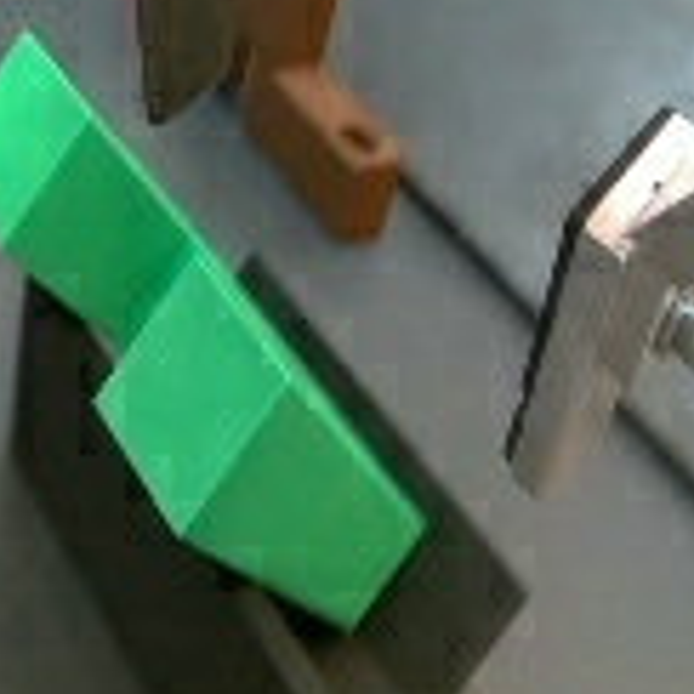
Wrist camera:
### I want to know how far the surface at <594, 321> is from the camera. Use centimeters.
10.8 cm

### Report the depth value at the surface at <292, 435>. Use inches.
6.6 in

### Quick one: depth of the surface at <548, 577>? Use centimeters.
30.1 cm

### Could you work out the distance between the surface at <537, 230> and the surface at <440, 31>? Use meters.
0.099 m

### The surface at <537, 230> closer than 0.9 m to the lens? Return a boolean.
true

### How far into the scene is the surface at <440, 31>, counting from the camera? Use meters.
0.455 m

